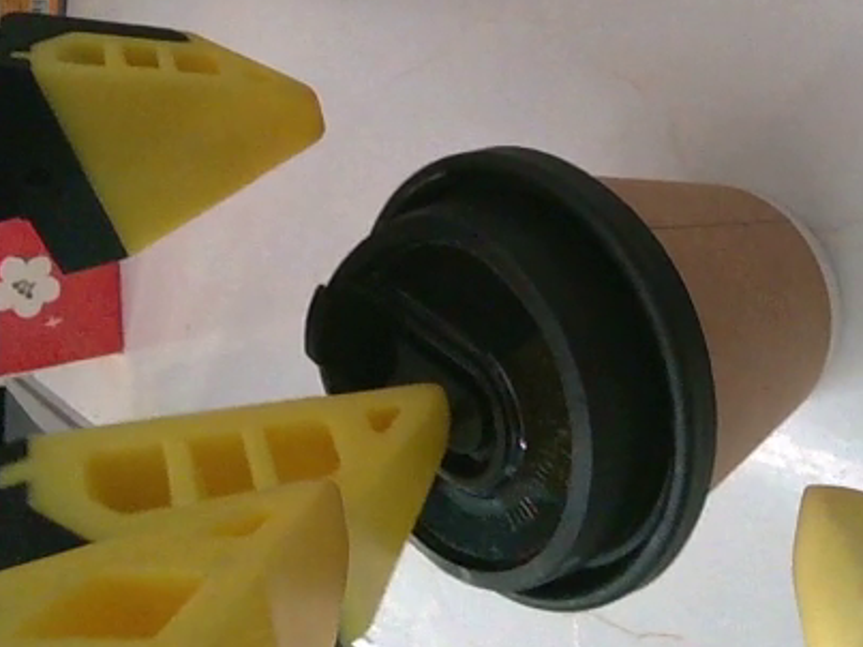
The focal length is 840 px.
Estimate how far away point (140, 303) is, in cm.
50.2
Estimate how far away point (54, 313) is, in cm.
48.8
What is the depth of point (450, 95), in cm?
30.0
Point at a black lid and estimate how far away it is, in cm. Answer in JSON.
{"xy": [508, 286], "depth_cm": 14.3}
